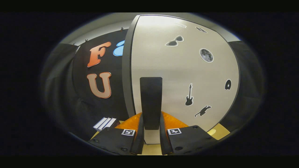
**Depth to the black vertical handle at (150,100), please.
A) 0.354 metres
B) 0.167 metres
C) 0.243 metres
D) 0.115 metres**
D

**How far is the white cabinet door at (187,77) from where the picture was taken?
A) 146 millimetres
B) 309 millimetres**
A

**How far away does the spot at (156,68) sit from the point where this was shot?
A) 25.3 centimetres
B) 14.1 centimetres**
B

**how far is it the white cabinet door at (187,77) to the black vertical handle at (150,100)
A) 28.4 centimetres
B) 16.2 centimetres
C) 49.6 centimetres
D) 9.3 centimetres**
D

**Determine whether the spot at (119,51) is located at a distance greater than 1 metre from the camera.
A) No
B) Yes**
A

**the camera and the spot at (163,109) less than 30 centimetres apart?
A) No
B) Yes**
B

